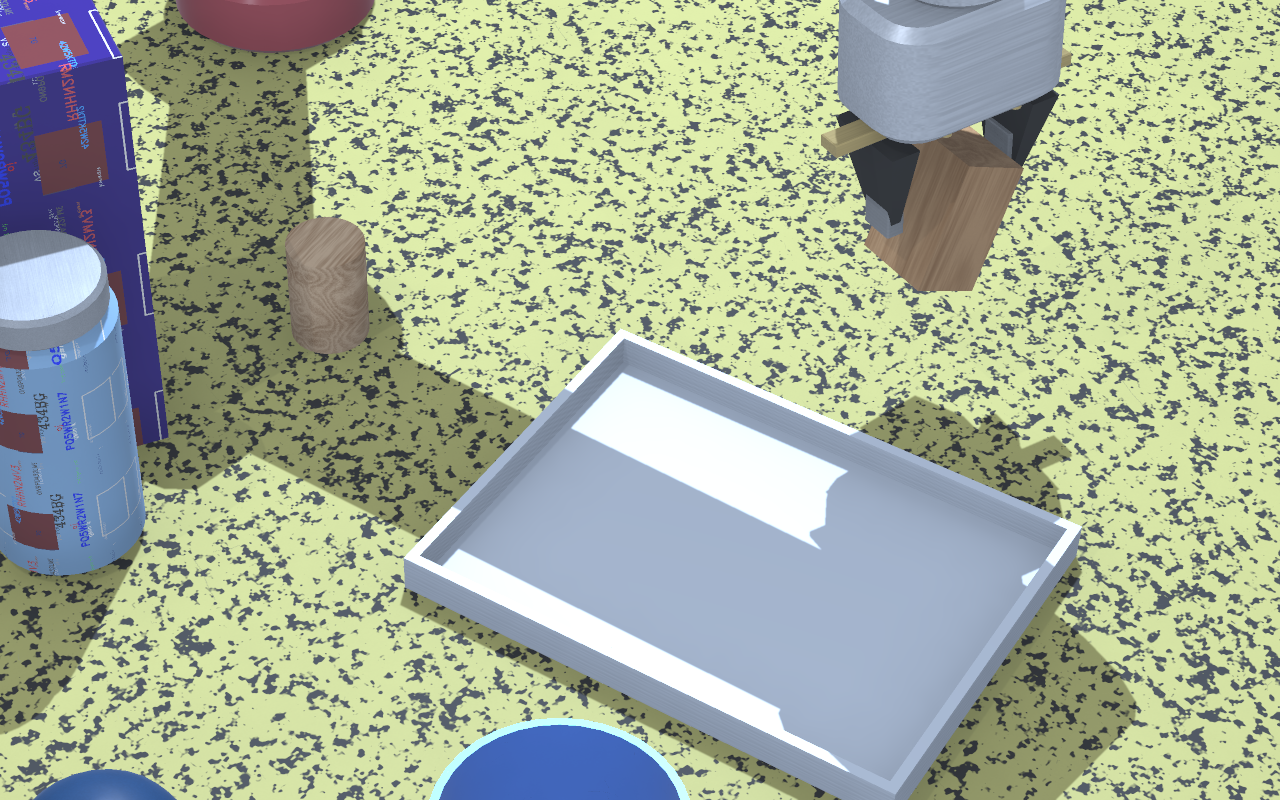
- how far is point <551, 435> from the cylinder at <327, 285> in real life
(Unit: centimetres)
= 11.5
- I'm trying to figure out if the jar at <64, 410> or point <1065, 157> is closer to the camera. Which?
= jar at <64, 410>
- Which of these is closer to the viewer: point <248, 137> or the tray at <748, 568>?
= tray at <748, 568>
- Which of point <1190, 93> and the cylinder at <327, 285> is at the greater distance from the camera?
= point <1190, 93>
